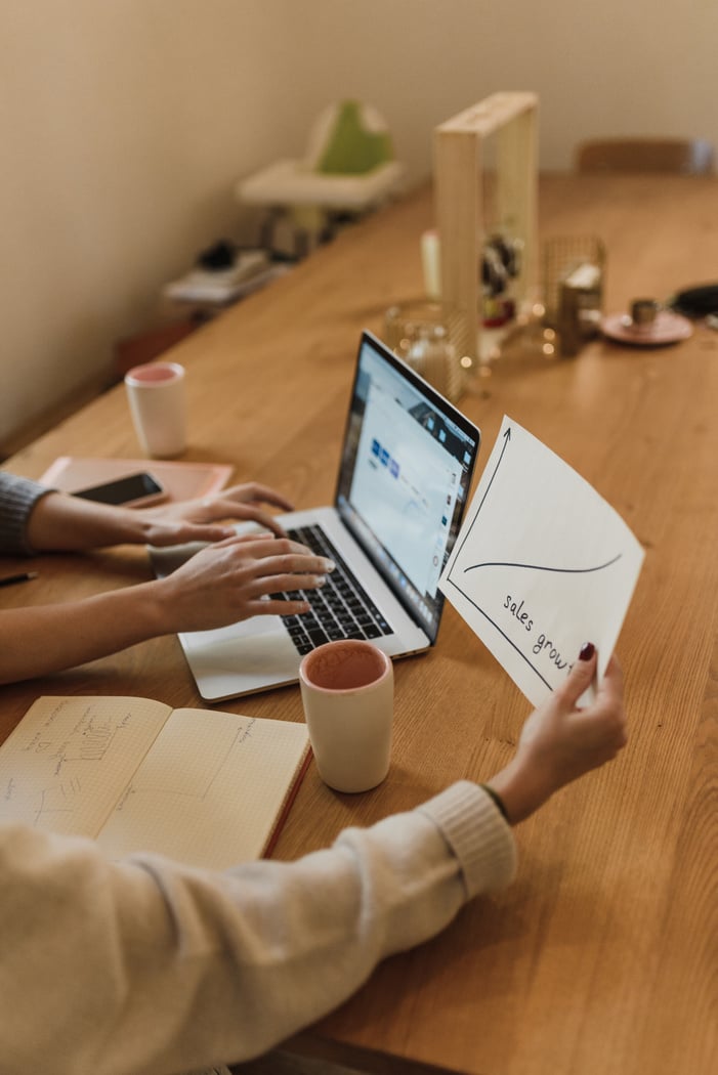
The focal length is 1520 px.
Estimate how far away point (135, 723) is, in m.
1.084
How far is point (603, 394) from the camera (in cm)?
159.5
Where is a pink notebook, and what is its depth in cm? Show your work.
Position in the image: (160, 469)
Edges: (46, 471), (229, 477)
Size in pixels = √((229 − 46)² + (477 − 471)²) = 183 px
Actual size ≈ 17.8 cm
Depth = focal length × actual size / size in pixels = 1520 × 17.8 / 183 = 147.8 cm
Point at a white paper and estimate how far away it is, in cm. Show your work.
Position in the image: (541, 564)
Edges: (515, 423), (556, 687)
Size in pixels = √((556 − 515)² + (687 − 423)²) = 267 px
Actual size ≈ 17.6 cm
Depth = focal length × actual size / size in pixels = 1520 × 17.6 / 267 = 100.2 cm
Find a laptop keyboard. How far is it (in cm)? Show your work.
Position in the image: (331, 601)
Edges: (304, 527), (344, 638)
Size in pixels = √((344 − 304)² + (638 − 527)²) = 118 px
Actual size ≈ 9.2 cm
Depth = focal length × actual size / size in pixels = 1520 × 9.2 / 118 = 118.5 cm
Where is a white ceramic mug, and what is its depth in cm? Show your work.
Position in the image: (348, 712)
Edges: (342, 640), (355, 790)
Size in pixels = √((355 − 342)² + (790 − 640)²) = 151 px
Actual size ≈ 10.0 cm
Depth = focal length × actual size / size in pixels = 1520 × 10.0 / 151 = 100.7 cm
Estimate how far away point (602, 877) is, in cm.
95.3
